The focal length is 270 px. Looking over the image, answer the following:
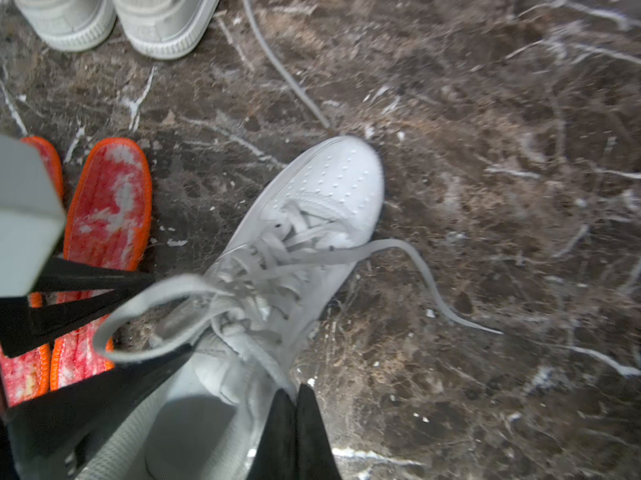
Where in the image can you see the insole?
(189,428)

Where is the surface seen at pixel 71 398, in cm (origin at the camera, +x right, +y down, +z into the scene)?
(-9.5, 5.6, 9.1)

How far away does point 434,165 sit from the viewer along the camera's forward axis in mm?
271

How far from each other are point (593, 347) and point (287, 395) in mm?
289

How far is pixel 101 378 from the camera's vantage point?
10.1 cm

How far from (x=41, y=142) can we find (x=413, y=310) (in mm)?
383

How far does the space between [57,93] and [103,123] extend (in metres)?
0.06

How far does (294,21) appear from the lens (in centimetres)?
29.2

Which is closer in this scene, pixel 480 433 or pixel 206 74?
pixel 480 433

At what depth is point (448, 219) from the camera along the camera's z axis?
26.1 cm

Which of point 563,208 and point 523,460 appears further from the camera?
point 563,208

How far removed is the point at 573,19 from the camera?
12.35 inches

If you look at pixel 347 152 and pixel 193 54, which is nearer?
pixel 347 152

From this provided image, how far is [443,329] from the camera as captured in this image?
0.24 meters

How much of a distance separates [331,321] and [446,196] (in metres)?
0.15

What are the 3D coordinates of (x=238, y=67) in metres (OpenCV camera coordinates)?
(-0.087, -0.168, 0.277)

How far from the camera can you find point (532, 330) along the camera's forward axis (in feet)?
0.81

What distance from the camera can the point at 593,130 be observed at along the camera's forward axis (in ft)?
0.95
